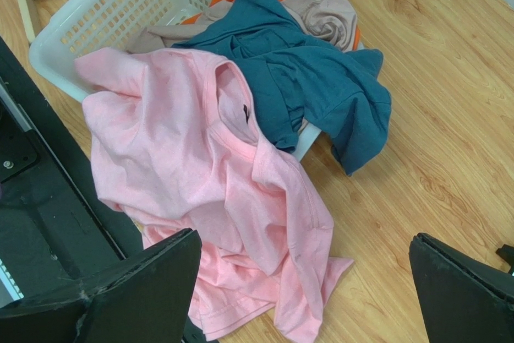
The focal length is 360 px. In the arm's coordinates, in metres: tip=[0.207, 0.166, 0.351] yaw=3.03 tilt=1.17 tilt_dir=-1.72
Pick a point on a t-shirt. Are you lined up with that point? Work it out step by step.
T-shirt: pixel (200, 165)
Where the gripper would land if lowered vertically: (287, 278)
Gap right in the picture ≈ -0.096 m
Gap up in the picture ≈ 0.112 m
Picture right, in the arm's axes = (cos(yaw), sin(yaw)) = (cos(3.03), sin(3.03)) = (-0.994, 0.111)
Picture up, in the arm's axes = (-sin(yaw), cos(yaw)) = (-0.111, -0.994)
Move = gap right × picture right + gap up × picture up = -0.096 × (-0.994, 0.111) + 0.112 × (-0.111, -0.994) = (0.083, -0.122) m
New position = tip + move = (0.207, 0.166) + (0.083, -0.122) = (0.290, 0.044) m
Length of the move = √(0.083² + (-0.122)²) = 0.148 m
Lined up (within 0.02 m)? 0.148 ≥ 0.02, so no
